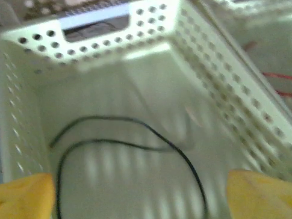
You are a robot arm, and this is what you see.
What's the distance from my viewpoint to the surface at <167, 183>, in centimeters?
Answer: 24 cm.
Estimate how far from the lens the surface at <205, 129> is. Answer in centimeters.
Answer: 27 cm.
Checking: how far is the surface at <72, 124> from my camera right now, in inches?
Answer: 10 in.
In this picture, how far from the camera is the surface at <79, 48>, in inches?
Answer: 11 in.
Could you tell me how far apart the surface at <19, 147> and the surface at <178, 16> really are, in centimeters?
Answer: 22 cm.
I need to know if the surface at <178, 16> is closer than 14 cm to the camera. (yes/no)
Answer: No.
